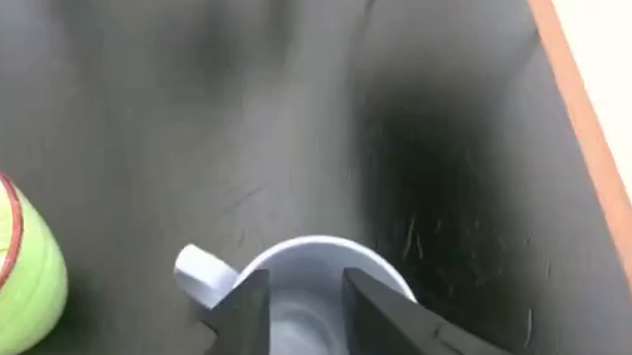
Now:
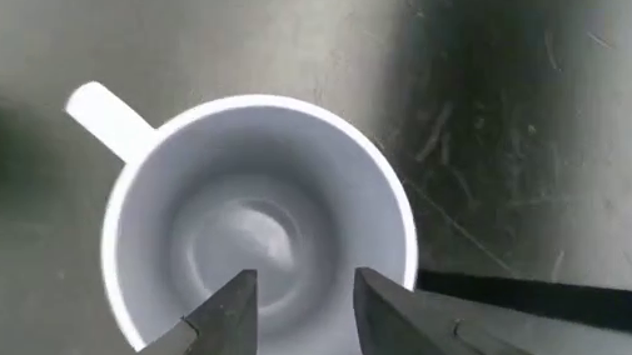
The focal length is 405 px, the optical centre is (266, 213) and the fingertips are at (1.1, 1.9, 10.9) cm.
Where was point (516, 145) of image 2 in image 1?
[468, 235]
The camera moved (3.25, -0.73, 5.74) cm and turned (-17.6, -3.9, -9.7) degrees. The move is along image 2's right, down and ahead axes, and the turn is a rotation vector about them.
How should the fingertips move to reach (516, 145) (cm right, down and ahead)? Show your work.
Match in image 1: (468, 235)
Lens distortion: small
With the camera's turn undone = (468, 235) rotated by (17.6, 3.9, 9.7) degrees = (512, 146)
Shift in x = 512 - 516 = -4 px, too small to triangulate
Depth ≈ 21.2 cm
Right of the camera = (x - centre x) · depth / focal length = (516 - 266) · 21.2 / 405 = 13.1 cm
Down from the camera = (y - centre y) · depth / focal length = (145 - 213) · 21.2 / 405 = -3.6 cm
Offset = (right, down, depth) - fingertips = (13.1, -3.6, 21.2) - (1.1, 1.9, 10.9) = (12.0, -5.5, 10.3) cm
Is that point where the fingertips would close? no
